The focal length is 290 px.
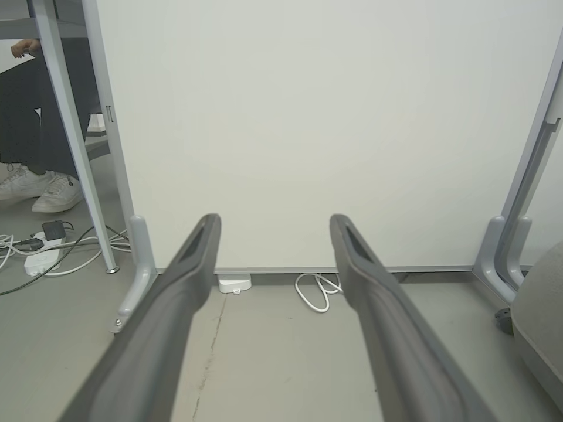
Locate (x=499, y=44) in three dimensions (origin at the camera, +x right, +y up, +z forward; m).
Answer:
(0.463, 0.352, 0.571)

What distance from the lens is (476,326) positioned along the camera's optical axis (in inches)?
28.53

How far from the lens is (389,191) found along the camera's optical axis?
718mm

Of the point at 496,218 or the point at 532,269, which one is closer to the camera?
the point at 532,269

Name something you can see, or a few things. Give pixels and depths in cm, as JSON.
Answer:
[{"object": "white panel", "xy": [319, 116], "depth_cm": 63.3}]

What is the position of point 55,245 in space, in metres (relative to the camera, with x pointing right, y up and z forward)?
(-0.796, -0.121, 1.002)

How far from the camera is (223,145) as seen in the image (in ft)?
2.156

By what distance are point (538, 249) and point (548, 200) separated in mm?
166

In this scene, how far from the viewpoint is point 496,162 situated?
0.689 metres

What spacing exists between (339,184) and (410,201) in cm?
19.6

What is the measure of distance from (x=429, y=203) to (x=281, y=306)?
477 millimetres

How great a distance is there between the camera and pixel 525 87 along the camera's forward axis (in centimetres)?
61.0

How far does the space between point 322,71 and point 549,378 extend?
2.410 feet

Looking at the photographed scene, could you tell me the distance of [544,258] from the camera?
54.5 cm

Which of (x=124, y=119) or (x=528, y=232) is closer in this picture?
(x=124, y=119)

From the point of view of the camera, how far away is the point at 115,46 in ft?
1.842

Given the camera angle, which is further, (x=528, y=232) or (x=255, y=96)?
(x=528, y=232)

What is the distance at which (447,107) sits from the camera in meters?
0.629
